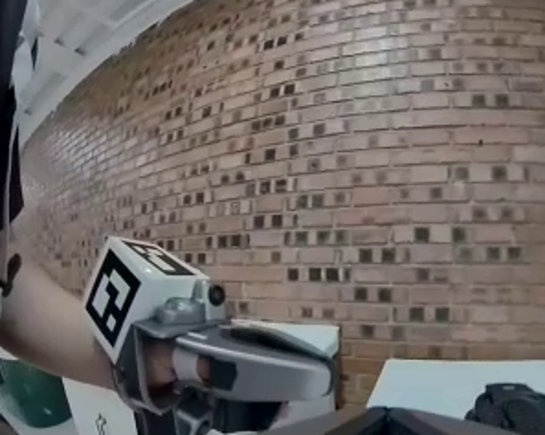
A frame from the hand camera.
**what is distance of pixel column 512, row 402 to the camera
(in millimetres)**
113 mm

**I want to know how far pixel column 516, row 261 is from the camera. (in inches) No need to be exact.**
22 in

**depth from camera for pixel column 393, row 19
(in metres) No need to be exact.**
0.86 m

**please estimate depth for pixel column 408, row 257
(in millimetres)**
724 mm

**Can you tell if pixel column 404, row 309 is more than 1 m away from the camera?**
no

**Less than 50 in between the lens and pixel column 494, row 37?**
yes

